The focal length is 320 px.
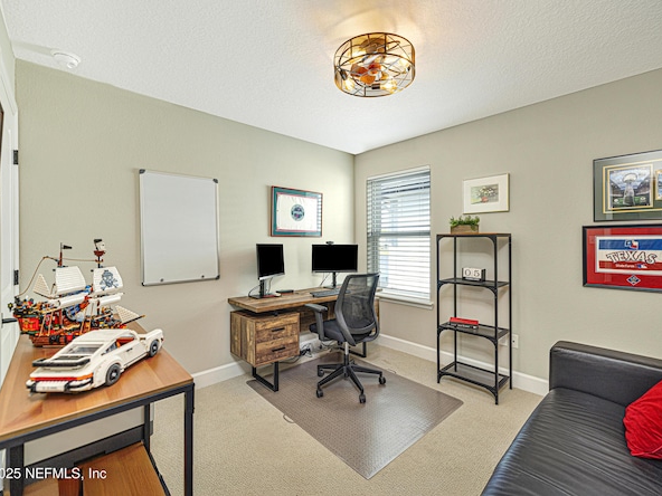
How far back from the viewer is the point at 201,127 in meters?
2.90

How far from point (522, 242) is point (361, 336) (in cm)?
163

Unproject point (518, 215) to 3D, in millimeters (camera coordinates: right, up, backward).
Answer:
(1657, 292, -2820)

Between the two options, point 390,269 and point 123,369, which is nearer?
point 123,369

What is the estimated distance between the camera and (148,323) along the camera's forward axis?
8.56ft

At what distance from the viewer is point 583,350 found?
187 centimetres

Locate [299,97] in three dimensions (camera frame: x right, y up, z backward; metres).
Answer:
(-0.25, 1.21, -2.59)

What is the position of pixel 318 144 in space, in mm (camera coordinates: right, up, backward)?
(-149, 1222, -3810)

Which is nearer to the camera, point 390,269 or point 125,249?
point 125,249

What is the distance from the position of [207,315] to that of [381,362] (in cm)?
183

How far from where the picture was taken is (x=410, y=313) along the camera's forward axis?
12.0 ft

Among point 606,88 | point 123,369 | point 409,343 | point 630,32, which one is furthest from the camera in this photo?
point 409,343

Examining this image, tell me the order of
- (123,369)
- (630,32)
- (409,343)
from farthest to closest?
1. (409,343)
2. (630,32)
3. (123,369)

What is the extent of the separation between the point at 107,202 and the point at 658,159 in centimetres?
389

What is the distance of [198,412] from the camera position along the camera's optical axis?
8.07ft

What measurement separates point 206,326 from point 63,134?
1.80 m

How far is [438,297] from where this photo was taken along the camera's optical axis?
3.17 meters

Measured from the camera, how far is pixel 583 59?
203 cm

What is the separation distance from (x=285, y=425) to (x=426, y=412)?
41.6 inches

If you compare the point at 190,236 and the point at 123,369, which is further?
the point at 190,236

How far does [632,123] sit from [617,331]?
4.90 ft

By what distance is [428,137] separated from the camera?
11.3 ft

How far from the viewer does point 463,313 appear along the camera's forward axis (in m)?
3.19
